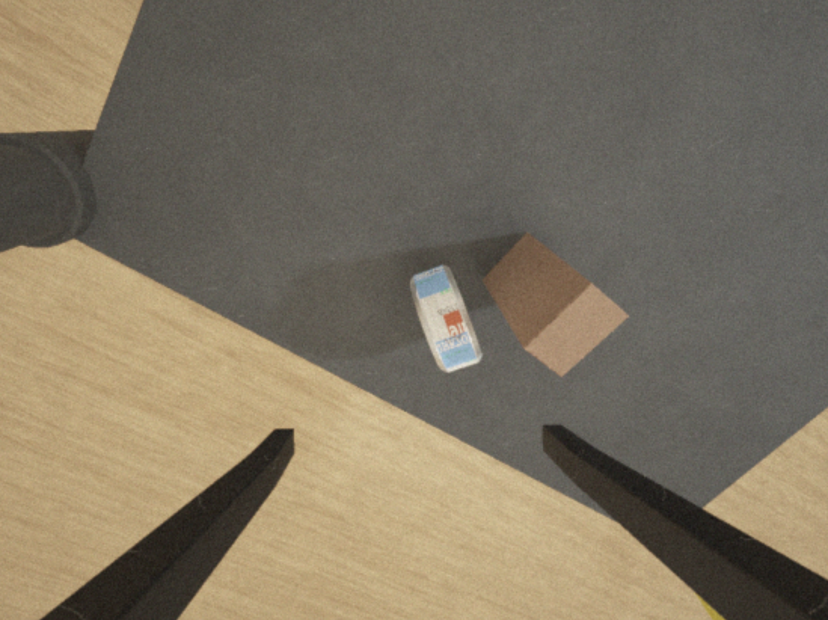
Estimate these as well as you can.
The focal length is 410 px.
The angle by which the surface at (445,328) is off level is 18°.
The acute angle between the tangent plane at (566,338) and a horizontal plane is 0°.
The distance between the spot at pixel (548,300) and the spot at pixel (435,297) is 8 centimetres.
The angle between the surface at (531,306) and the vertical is 0°.
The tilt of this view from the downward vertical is 26°.
